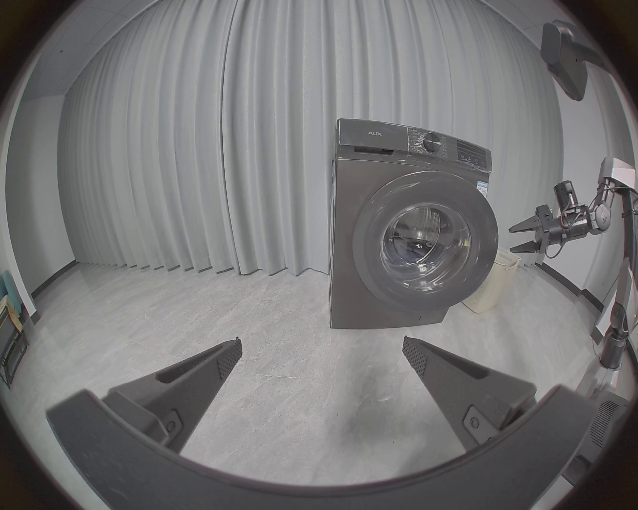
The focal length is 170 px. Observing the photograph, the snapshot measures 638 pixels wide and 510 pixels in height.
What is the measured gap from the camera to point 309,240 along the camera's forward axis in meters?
1.169

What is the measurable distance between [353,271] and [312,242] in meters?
0.578

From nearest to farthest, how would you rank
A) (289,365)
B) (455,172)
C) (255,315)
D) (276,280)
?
(455,172) < (289,365) < (255,315) < (276,280)

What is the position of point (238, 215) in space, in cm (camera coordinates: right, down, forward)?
(-51.3, -24.9, 104.4)

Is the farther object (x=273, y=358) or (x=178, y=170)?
(x=178, y=170)

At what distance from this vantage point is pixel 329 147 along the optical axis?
869mm

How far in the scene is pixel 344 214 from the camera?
1.802ft

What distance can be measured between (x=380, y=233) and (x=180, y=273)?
1562 millimetres

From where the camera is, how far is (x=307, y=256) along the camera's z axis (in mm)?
1228

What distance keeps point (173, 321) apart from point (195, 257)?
56.9 centimetres

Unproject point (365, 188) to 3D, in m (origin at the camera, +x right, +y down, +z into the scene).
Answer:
(0.149, -0.204, 0.509)

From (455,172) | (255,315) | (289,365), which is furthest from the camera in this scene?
(255,315)

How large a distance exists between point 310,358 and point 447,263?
691 mm

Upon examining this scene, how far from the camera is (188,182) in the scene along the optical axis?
0.950 m

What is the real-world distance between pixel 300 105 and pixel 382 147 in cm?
73.3

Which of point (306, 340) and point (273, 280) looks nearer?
point (306, 340)

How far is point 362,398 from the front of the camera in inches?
18.97

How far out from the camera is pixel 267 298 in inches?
39.67

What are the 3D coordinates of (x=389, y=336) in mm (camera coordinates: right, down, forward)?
(343, 394, 737)

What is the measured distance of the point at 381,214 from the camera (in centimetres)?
52.1

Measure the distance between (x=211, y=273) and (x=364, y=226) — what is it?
126.8 cm

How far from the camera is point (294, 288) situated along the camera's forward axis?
1096 mm

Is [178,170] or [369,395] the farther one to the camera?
[178,170]
